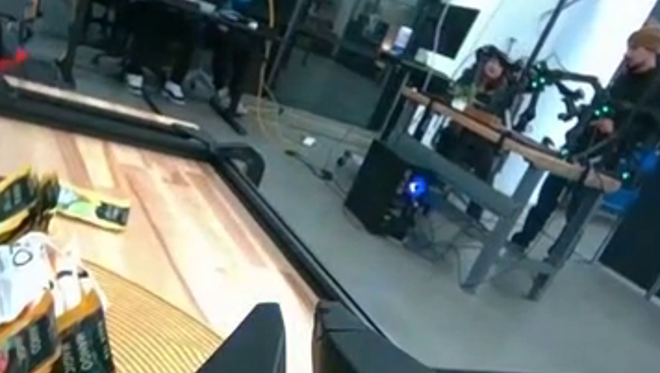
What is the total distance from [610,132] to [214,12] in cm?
260.5

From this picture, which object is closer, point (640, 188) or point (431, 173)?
point (431, 173)

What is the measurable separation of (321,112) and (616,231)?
2.44 meters

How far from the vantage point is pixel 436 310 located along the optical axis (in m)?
2.96

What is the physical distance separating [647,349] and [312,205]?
2.13 meters

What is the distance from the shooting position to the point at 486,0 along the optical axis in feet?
14.97

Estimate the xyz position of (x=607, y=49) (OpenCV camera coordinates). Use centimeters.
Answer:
(169.9, -84.1, 406.6)

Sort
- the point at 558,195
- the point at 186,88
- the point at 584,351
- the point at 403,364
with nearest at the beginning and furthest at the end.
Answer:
1. the point at 403,364
2. the point at 584,351
3. the point at 558,195
4. the point at 186,88

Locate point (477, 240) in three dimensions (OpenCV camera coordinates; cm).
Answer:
(85.1, 32.3, 367.8)

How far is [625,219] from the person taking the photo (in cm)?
483.4

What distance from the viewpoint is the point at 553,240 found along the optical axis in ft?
12.92

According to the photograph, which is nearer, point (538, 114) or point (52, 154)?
point (52, 154)

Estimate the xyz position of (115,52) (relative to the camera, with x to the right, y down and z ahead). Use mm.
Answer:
(-1517, -945, 4185)

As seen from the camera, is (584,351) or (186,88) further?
(186,88)

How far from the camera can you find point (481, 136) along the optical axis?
368.5 cm

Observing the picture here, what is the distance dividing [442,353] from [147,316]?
2.31m

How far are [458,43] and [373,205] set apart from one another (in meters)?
1.24

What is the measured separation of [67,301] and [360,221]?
347.9cm

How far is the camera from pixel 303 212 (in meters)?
3.43

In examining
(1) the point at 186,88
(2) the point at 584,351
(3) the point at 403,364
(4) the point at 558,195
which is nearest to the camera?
(3) the point at 403,364

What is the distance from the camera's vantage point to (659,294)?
4539 mm

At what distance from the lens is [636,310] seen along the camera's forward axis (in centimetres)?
433.8

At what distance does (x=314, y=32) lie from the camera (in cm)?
487.4
